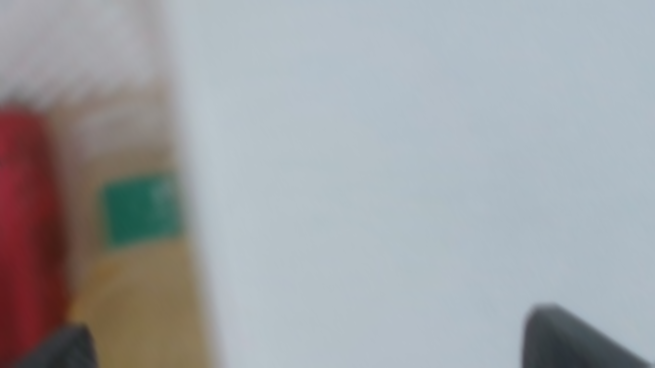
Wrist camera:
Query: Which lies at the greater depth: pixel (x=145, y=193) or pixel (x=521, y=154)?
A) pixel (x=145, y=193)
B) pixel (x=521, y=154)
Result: B
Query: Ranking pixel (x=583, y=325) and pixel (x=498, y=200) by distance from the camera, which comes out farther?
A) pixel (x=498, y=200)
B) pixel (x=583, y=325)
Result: A
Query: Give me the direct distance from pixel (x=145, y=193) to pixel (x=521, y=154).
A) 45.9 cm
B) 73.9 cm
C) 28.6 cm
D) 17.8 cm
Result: D
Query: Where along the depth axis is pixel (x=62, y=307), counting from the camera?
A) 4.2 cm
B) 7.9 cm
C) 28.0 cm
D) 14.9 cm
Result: C
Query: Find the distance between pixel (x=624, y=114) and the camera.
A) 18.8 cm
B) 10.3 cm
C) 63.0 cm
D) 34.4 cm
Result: D
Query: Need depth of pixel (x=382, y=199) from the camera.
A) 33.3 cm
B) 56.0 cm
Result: A
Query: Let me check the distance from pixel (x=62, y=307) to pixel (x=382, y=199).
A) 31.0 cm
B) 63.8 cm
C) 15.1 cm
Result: C
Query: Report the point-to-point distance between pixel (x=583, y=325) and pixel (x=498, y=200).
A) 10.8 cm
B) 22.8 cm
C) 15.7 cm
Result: B
